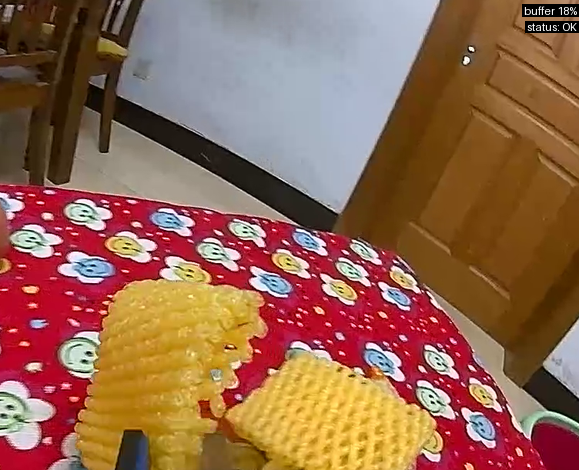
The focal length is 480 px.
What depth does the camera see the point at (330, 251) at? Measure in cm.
Approx. 48 cm.
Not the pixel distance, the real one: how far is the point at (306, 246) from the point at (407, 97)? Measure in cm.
Approx. 134 cm.
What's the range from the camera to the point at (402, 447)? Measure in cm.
Approx. 17 cm.
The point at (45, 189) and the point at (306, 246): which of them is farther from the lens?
The point at (306, 246).
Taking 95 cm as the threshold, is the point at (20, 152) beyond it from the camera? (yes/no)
Yes.
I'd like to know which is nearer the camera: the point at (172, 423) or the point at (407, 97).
The point at (172, 423).
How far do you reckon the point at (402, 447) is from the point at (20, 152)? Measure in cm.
Approx. 181 cm.
